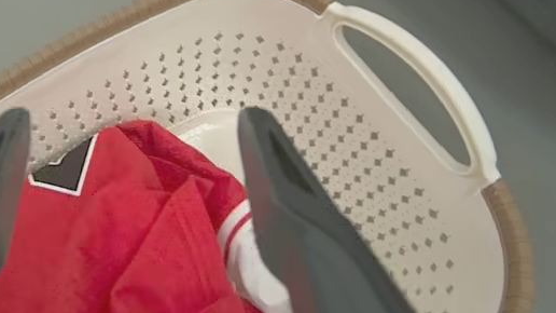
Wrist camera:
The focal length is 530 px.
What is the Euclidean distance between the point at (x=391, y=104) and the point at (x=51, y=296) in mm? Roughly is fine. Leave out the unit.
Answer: 214
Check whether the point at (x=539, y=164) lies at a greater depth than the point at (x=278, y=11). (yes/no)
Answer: yes
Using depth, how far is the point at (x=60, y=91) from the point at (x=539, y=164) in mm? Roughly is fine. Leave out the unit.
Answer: 378
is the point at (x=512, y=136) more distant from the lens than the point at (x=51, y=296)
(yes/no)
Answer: yes
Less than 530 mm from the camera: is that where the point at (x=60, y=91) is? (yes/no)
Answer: yes
